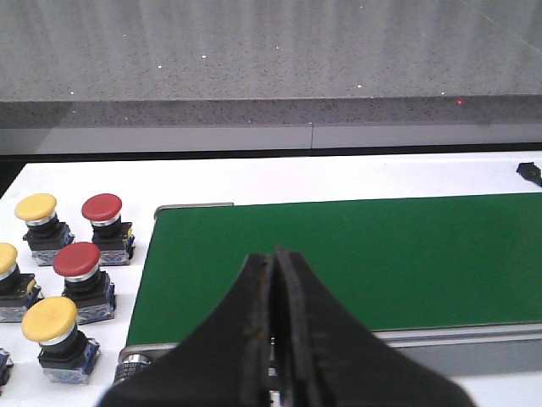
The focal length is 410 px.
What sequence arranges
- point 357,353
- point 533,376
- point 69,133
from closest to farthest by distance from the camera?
point 357,353, point 533,376, point 69,133

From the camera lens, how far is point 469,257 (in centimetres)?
36.5

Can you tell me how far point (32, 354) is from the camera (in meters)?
0.369

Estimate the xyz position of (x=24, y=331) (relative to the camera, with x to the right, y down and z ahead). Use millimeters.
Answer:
(-179, 106, 303)

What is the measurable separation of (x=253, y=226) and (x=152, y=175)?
240 millimetres

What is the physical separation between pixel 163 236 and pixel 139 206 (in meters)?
0.155

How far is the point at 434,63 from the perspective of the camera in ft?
2.106

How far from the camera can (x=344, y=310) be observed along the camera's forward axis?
0.276 ft

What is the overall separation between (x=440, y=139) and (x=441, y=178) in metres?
0.074

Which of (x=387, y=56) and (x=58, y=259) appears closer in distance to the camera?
(x=58, y=259)

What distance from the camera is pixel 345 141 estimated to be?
23.90 inches

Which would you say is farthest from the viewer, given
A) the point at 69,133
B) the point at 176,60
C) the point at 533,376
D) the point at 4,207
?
the point at 176,60

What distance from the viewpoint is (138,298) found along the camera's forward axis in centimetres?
33.4

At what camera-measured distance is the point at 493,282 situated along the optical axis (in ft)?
1.122

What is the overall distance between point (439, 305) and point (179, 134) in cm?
40.6

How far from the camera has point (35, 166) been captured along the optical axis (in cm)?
59.8

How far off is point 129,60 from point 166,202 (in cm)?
26.7

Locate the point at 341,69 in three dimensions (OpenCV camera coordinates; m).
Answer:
(0.105, -0.173, 0.626)

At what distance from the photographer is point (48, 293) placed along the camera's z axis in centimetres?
42.0

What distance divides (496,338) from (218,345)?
0.318 metres

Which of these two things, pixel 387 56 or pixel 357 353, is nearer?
pixel 357 353

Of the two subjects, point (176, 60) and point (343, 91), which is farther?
point (176, 60)

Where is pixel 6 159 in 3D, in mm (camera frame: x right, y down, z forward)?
(-387, -36, 611)
